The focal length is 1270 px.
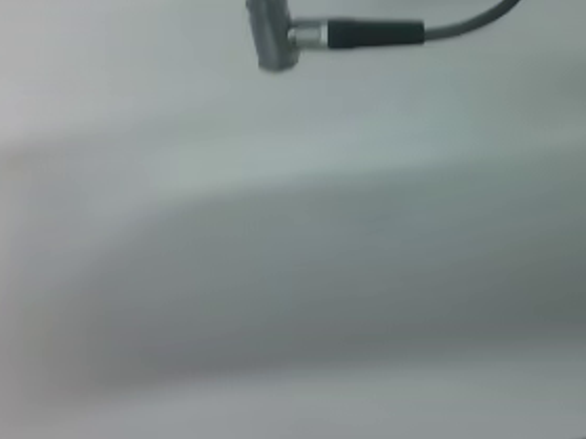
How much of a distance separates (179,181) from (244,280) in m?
0.04

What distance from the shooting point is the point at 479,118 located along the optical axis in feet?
1.25

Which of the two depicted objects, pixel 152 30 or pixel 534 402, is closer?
pixel 534 402

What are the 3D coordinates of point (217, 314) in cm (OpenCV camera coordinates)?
(-2.1, 2.7, 37.4)

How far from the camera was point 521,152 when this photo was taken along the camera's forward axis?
0.37 metres

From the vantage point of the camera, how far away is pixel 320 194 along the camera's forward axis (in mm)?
384

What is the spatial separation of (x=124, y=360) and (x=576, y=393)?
0.13 m

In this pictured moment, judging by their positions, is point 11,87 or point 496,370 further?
point 11,87

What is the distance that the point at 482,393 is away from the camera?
1.122 ft

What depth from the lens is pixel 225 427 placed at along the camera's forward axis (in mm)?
357

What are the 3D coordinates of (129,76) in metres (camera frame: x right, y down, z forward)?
(-0.053, -0.047, 0.424)

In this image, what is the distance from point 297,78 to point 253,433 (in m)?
0.12

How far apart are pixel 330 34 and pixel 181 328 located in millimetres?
107

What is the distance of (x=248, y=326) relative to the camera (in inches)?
14.56

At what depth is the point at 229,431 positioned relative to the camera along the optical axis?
0.36 m

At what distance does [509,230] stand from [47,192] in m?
0.15

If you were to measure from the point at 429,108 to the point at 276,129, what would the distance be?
0.05 meters

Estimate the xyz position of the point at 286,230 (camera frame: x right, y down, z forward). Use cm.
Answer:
(-0.2, 0.3, 38.1)

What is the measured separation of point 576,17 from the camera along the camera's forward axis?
391 mm

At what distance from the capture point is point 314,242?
377 mm
